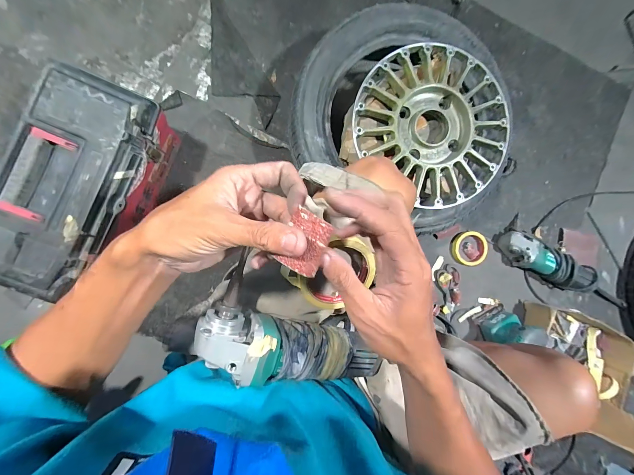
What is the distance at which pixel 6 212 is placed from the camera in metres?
0.461

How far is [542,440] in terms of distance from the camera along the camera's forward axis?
13.50 inches

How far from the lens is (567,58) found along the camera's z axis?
80.5cm

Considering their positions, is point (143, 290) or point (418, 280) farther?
point (143, 290)

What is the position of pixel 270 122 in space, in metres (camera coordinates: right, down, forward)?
(-0.123, -0.304, 0.721)

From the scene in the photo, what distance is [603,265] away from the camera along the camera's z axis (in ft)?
2.759

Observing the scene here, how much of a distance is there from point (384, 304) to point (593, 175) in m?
1.036

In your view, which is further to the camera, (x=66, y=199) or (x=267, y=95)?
(x=267, y=95)

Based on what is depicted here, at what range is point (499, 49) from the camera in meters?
0.810

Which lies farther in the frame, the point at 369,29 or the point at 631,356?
the point at 631,356

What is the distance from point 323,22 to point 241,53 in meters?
0.241

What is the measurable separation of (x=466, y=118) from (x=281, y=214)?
1.626 feet

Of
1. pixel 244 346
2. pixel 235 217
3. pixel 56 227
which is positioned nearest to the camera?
pixel 235 217

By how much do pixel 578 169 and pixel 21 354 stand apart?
4.051 feet

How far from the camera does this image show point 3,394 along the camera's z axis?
0.211m

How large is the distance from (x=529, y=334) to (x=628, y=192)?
589 mm

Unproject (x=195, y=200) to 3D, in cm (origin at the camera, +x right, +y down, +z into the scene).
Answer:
(-8.9, -2.7, 20.0)

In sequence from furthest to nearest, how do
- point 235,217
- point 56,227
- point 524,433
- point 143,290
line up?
point 56,227
point 524,433
point 143,290
point 235,217

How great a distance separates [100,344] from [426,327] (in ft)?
0.912

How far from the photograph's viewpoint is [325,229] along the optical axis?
195 mm

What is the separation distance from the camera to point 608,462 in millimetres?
791

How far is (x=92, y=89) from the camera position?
484 mm

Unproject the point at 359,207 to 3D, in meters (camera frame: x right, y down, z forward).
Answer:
(0.028, -0.020, 0.183)
